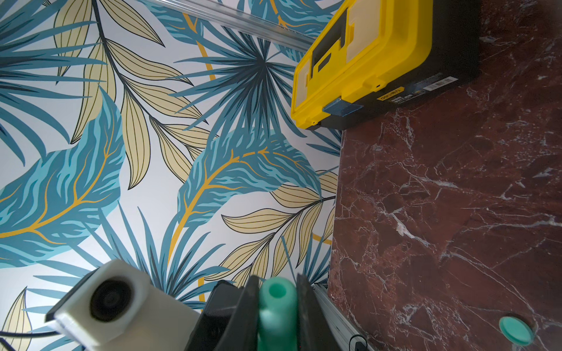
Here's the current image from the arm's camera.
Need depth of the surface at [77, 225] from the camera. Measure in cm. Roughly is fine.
46 centimetres

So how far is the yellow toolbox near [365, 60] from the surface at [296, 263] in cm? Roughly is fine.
57 centimetres

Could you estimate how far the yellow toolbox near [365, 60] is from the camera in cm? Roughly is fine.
29 centimetres

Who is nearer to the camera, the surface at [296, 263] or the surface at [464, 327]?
The surface at [464, 327]

